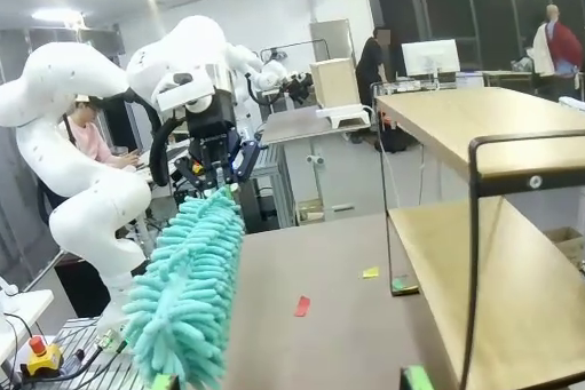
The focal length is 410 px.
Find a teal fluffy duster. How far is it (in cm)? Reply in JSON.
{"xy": [180, 308], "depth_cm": 27.3}
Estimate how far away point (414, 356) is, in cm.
56.6
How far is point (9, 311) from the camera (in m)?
1.024
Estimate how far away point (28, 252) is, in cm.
384.3
